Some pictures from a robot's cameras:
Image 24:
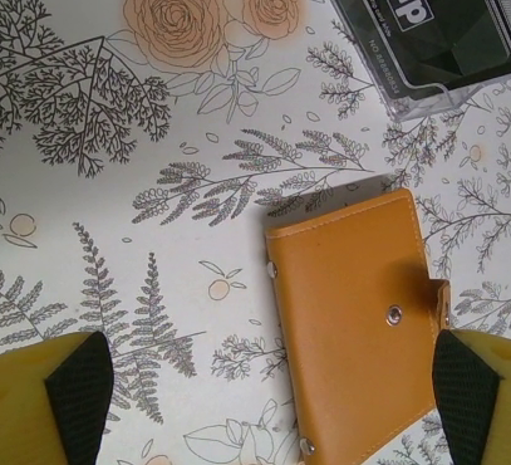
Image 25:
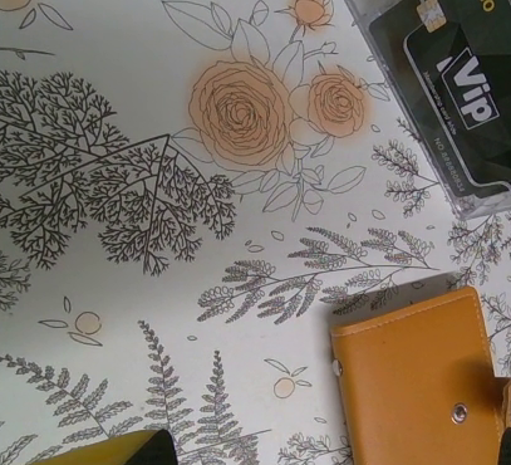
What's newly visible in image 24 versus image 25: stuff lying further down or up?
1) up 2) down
2) down
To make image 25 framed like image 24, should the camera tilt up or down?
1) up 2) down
2) down
